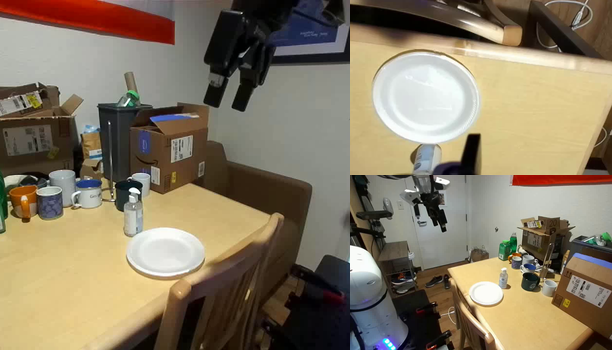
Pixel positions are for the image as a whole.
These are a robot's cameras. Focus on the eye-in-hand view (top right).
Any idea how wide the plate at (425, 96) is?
22.2 cm
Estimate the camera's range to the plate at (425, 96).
60.7 cm
